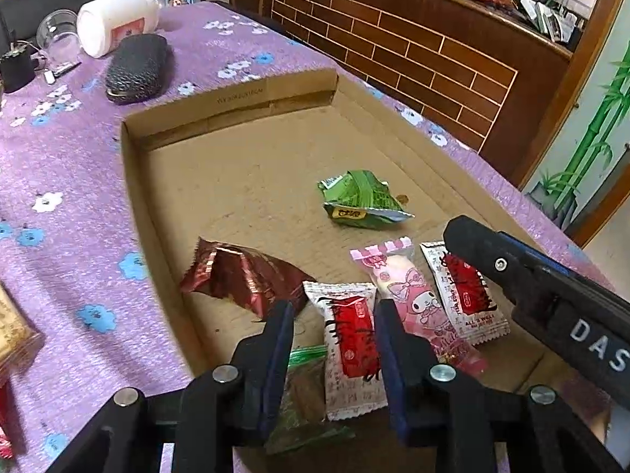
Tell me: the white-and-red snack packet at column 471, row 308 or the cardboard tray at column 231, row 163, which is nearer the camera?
The white-and-red snack packet, I think.
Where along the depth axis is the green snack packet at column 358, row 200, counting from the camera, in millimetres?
Depth: 202 mm.
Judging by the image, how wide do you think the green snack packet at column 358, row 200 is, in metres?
Close to 0.04 m.
